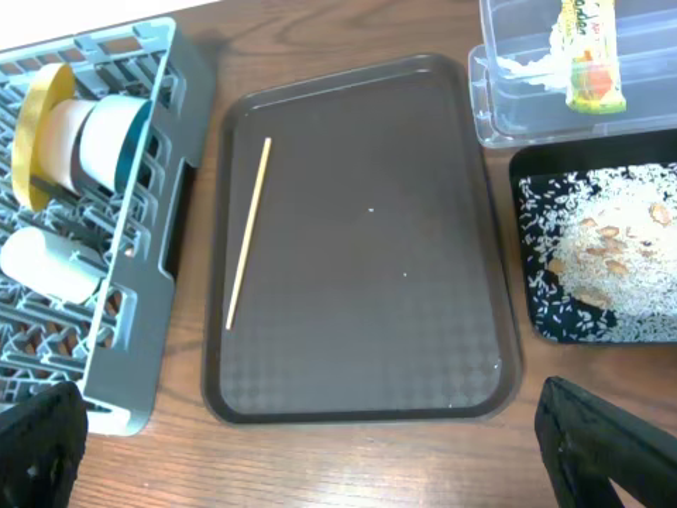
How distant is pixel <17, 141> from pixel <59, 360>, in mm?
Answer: 240 mm.
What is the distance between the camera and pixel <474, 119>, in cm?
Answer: 50.8 cm.
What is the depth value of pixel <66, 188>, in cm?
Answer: 53.8 cm.
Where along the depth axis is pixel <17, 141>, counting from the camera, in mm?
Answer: 462 mm.
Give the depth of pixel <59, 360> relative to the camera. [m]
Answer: 0.427 m.
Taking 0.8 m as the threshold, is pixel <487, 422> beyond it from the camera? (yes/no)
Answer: No.
